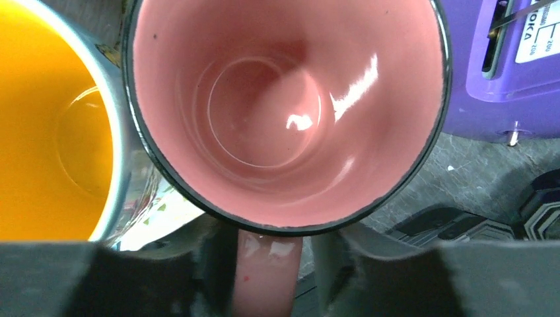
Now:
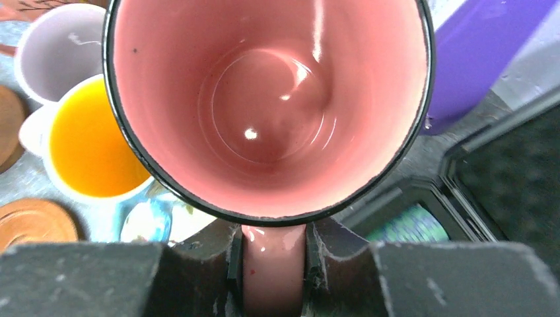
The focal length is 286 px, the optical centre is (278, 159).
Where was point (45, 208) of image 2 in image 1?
out of view
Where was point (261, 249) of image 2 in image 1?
moved
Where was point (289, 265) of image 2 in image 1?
moved
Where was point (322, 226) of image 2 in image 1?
on the gripper
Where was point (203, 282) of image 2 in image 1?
on the gripper
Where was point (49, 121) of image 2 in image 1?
out of view
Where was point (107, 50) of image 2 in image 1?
moved
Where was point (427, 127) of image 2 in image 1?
[512, 143]
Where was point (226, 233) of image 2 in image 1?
on the gripper
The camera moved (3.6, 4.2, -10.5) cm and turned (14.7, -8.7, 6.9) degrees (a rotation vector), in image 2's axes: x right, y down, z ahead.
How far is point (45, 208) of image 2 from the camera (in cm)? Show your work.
Same point in image 1: out of view, so can't triangulate
Estimated depth ≈ 28.2 cm
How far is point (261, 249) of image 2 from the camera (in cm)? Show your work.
Same point in image 1: it moved, so can't triangulate
Estimated depth ≈ 9.2 cm
